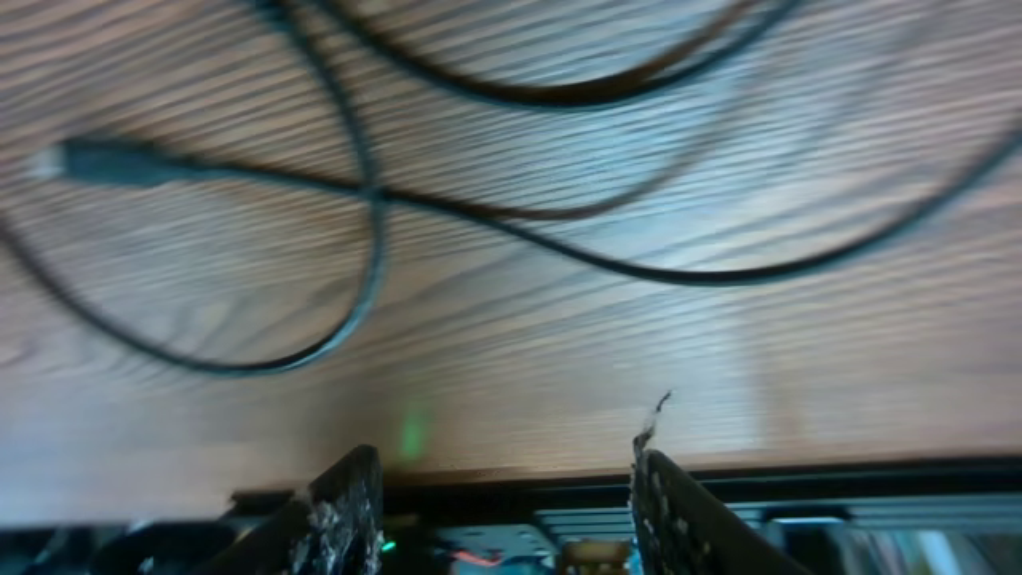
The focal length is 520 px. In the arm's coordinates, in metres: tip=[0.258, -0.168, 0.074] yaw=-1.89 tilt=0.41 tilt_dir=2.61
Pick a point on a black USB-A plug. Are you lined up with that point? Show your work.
Black USB-A plug: at (107, 162)
Going straight down, the gripper lands at: (537, 189)
Gap right in the picture: about -0.130 m
Gap up in the picture: about 0.001 m
Picture right, in the arm's axes = (cos(yaw), sin(yaw)) = (cos(-1.89), sin(-1.89)) = (-0.314, -0.949)
Picture up, in the arm's axes = (-sin(yaw), cos(yaw)) = (0.949, -0.314)
Move = gap right * picture right + gap up * picture up = -0.130 * (-0.314, -0.949) + 0.001 * (0.949, -0.314) = (0.042, 0.123) m
New position = tip + move = (0.258, -0.168) + (0.042, 0.123) = (0.300, -0.045) m
Distance to move = sqrt(0.042^2 + 0.123^2) = 0.130 m
Lined up (within 0.02 m)? 0.130 >= 0.02, so no
